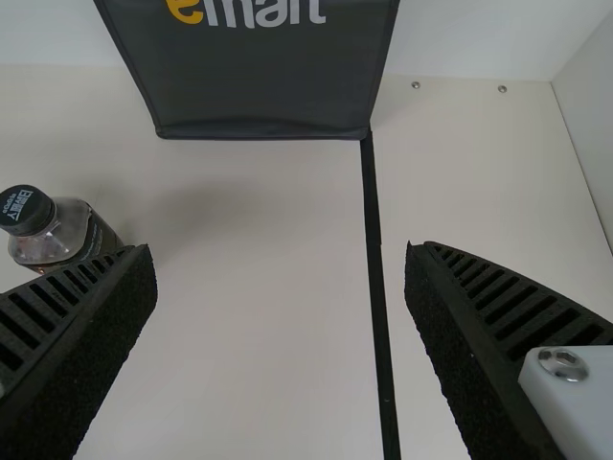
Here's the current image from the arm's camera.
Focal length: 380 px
distance camera to the point at <577, 255>	477 millimeters
the point at <49, 356> vs the point at <464, 261> farther	The point at <464, 261>
farther of the point at <168, 57> and the point at <507, 215>	The point at <507, 215>
